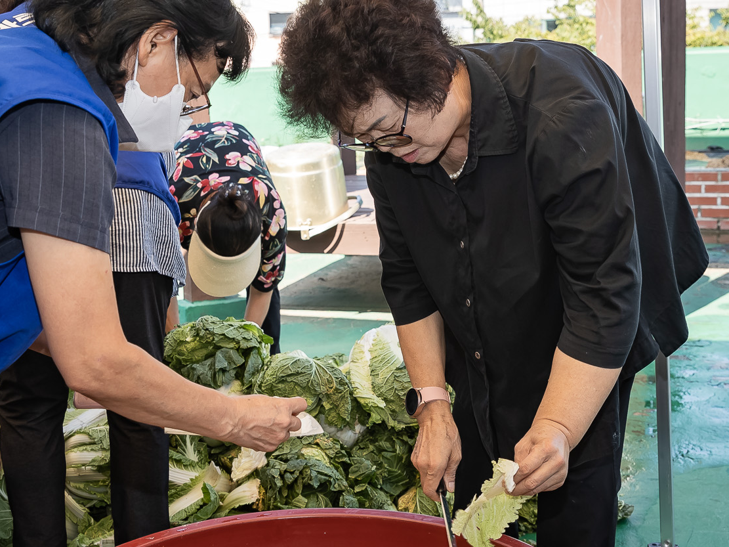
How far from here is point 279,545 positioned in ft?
7.97

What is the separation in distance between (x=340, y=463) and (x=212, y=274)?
0.93 metres

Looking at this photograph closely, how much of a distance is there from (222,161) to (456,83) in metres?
1.97

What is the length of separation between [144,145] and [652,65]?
1824 millimetres

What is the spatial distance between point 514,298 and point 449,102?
0.48 m

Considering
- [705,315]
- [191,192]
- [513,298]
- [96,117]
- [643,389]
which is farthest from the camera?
[705,315]

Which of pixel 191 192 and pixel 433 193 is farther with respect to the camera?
pixel 191 192

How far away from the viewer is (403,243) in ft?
8.07

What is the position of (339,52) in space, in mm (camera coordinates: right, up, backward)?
(-47, 418, -1916)

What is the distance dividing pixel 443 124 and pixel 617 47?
3.85 meters

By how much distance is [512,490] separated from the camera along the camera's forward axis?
6.60 feet

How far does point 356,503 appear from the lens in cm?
343

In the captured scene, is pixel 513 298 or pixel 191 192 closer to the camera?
pixel 513 298

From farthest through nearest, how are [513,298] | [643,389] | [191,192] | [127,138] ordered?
[643,389]
[191,192]
[513,298]
[127,138]

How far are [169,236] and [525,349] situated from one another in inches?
42.2

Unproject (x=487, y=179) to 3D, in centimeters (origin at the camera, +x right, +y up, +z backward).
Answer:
(26, 20, -216)

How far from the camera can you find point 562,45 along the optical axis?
2.24 meters

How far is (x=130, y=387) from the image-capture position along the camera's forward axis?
1.65 meters

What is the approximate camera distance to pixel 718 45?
1471 centimetres

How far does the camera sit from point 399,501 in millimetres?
3604

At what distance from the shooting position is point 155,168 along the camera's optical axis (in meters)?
2.88

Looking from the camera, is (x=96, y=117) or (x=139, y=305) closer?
(x=96, y=117)

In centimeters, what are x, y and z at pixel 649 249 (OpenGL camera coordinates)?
(65, 6, -231)
